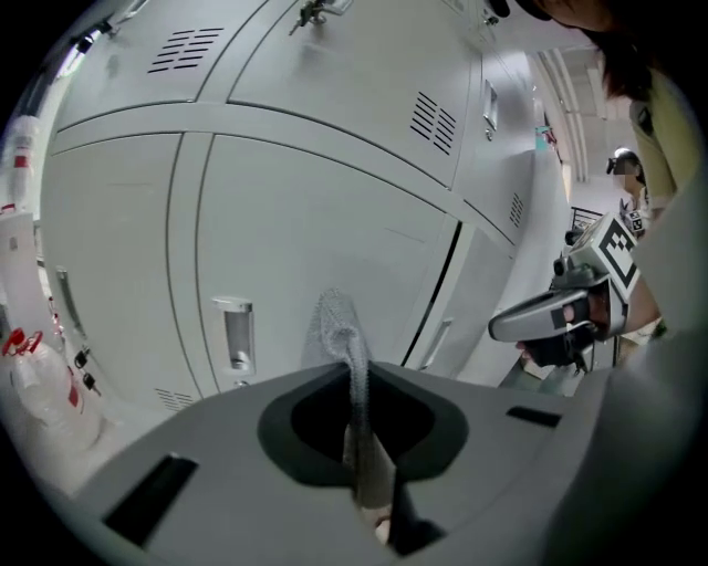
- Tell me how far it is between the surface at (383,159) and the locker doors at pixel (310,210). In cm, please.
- 9 centimeters
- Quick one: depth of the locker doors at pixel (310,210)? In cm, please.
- 14 centimeters
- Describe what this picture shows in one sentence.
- A fisheye view shows a gripper holding a grey cloth against a bank of pale metal lockers, with another handheld device and people on the right and a clear plastic bottle on the left.
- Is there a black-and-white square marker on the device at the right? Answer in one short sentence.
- Yes, there is a black-and-white square marker on it.
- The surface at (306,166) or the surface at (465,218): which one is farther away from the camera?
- The surface at (465,218)
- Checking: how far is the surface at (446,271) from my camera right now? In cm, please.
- 23 centimeters
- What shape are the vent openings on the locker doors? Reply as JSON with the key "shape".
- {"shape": "narrow slots"}
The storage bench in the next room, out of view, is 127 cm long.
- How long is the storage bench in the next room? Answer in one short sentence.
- The storage bench is 127 cm long.
